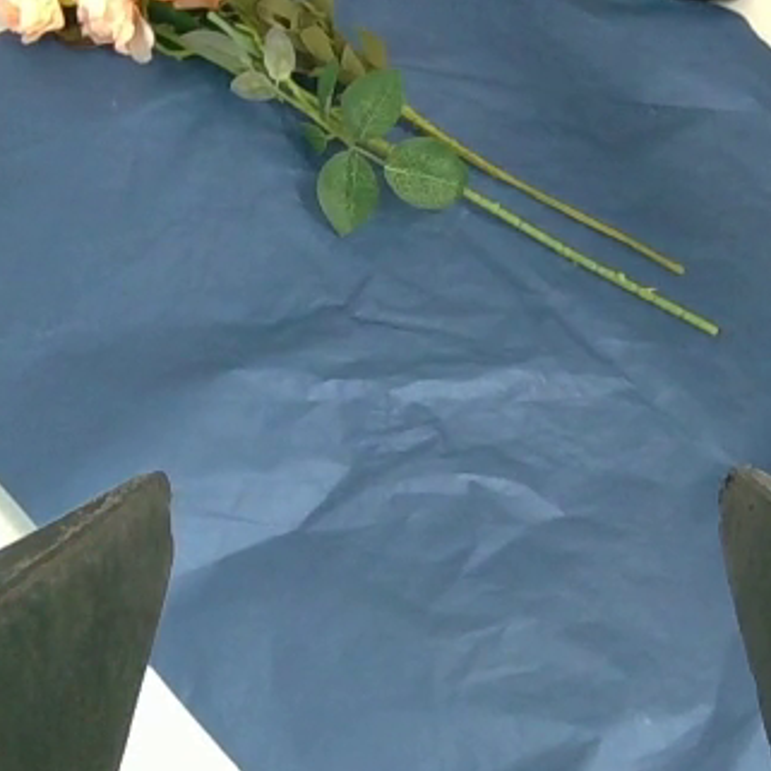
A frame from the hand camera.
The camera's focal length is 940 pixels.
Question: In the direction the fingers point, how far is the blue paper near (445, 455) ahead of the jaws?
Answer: Still 17.7cm.

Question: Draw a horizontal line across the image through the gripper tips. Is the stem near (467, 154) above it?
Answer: Yes.

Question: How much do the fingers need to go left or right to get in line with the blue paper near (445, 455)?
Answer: 0.3cm to the left, more or less.

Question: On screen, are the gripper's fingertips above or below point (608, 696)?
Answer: The gripper's fingertips appear above point (608, 696) in the image.

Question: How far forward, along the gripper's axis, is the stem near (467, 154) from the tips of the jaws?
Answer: It's 35.6cm.

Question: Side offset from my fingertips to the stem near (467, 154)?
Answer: Approximately 0.9cm to the right.

